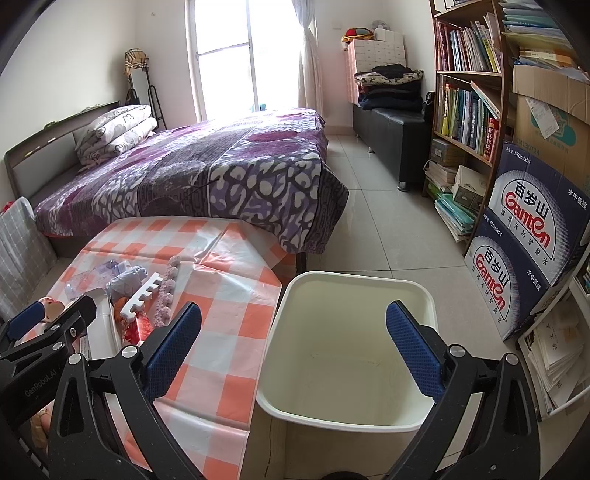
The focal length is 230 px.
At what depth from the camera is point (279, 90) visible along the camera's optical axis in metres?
2.148

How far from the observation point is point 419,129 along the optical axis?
0.881m

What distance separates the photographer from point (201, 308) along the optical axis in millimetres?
314

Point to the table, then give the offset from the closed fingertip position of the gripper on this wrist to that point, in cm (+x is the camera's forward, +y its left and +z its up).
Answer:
(221,295), offset (20.2, 11.4, -4.8)

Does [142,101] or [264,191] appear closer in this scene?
[264,191]

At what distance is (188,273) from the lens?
1.182 feet

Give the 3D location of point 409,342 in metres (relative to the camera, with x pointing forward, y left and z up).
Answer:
(0.081, -0.049, -0.043)

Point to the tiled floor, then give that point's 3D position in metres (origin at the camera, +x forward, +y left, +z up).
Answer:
[387, 222], at (0.924, -0.399, 0.083)

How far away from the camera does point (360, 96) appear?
1.480 metres

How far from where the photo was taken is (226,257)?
0.415 metres

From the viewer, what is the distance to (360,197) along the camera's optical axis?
1.104m

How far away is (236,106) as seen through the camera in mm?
2296

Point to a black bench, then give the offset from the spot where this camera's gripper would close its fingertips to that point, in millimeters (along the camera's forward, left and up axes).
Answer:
[391,126], offset (920, -525, 665)

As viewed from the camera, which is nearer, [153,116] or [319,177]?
[319,177]

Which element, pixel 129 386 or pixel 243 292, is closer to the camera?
pixel 129 386

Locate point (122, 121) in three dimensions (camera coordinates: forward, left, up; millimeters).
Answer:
(1256, 1402, 973)

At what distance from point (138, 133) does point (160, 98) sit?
1.096m

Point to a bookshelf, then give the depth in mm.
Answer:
(468, 111), 597 mm

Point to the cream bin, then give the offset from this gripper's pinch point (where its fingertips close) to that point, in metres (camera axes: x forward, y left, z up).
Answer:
(354,355), offset (0.307, -0.127, -0.209)

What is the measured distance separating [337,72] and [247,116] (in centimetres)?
120.4

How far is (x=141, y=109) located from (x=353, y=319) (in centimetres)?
226.9

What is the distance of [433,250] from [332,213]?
0.476 metres
